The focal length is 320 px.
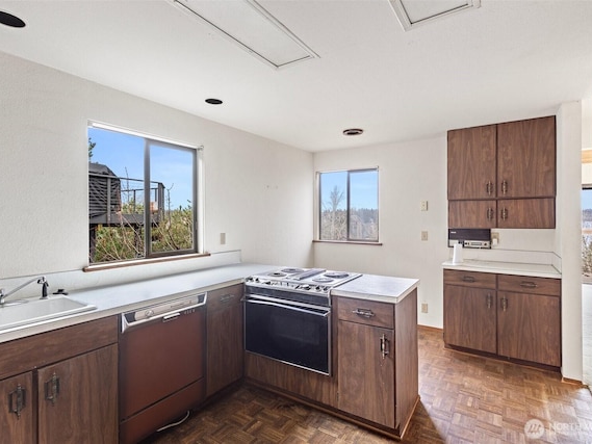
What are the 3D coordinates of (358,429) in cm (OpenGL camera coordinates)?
(41, -137, -211)

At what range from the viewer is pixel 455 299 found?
10.8 ft

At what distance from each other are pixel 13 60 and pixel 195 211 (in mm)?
1623

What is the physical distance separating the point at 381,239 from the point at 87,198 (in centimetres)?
334

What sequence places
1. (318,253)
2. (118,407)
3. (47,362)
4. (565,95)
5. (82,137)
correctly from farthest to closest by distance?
(318,253)
(565,95)
(82,137)
(118,407)
(47,362)

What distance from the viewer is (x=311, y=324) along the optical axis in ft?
7.33

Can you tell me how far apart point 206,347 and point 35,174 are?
1586mm

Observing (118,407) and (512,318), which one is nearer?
(118,407)

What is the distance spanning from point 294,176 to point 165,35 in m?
2.82

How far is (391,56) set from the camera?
189 centimetres

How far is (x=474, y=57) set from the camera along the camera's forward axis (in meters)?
1.93

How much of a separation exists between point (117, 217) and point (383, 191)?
3.13 m

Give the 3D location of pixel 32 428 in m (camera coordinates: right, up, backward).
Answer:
(-1.20, -0.95, -1.43)

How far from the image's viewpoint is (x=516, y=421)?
7.20ft

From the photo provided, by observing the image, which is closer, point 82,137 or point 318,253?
point 82,137

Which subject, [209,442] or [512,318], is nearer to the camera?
[209,442]

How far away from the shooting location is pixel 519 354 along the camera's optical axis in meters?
3.01

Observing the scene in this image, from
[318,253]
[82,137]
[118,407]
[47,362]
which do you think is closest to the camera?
[47,362]

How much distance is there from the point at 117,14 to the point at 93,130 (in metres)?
1.11

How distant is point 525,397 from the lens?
8.20 feet

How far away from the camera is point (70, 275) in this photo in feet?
6.76

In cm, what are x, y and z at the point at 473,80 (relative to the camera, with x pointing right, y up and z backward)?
(124, 98, -226)

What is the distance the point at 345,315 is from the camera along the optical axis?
2130 mm
